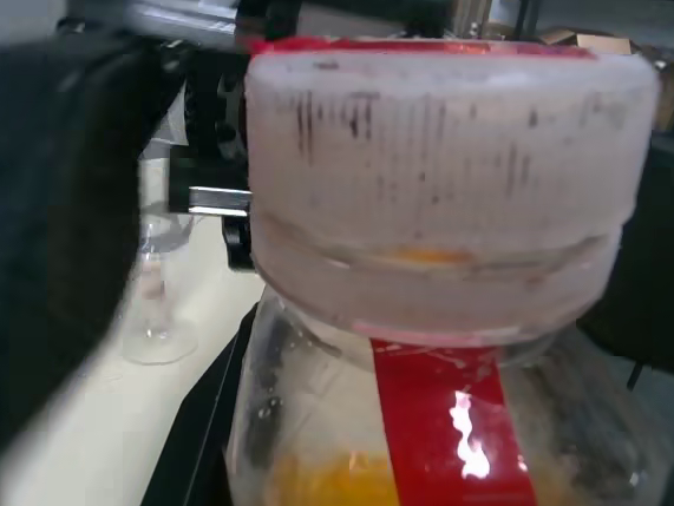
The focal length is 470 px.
Prompt: Is pixel <132, 372> or is pixel <174, 322> the farther one from the camera? Answer in a sentence.
Response: Of pixel <132, 372> and pixel <174, 322>, the more remote from the camera is pixel <174, 322>.

Prompt: From the camera's viewpoint, is pixel <168, 368> closer in than pixel <2, 284>? Answer yes or no.
Response: No.

Prompt: Going by depth from the camera, is pixel <1, 302> the nearer one relative to pixel <156, 339>? Answer yes or no.
Response: Yes.

Prompt: Please report the distance between the lens and pixel <151, 330>. Answer in a sentence.
Response: Pixel <151, 330> has a depth from the camera of 403 millimeters.

